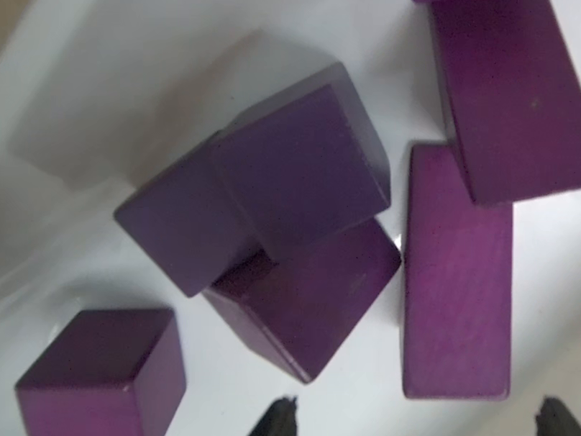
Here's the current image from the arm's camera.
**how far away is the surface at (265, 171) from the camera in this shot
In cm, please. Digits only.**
10.8

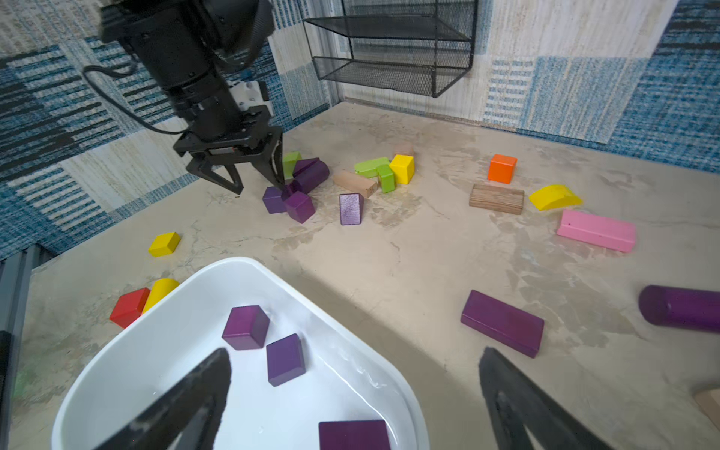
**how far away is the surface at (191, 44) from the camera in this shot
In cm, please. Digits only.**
22.5

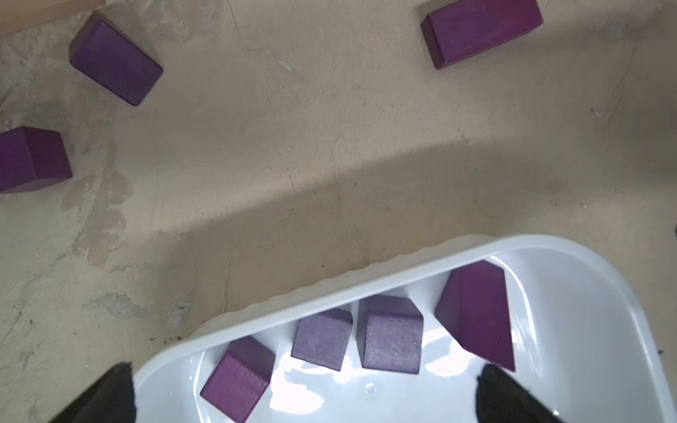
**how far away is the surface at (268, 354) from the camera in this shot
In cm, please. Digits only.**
21.8

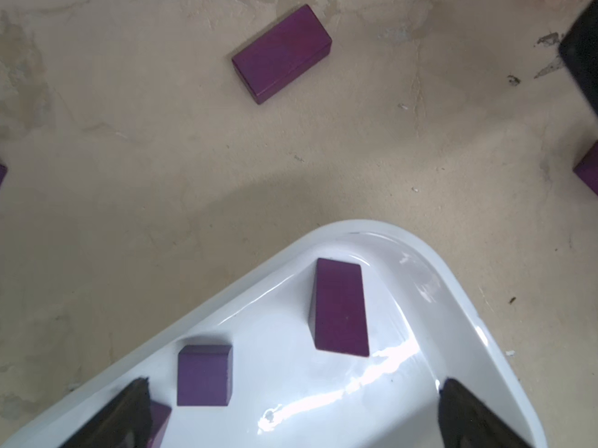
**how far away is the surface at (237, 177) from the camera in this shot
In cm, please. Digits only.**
20.2

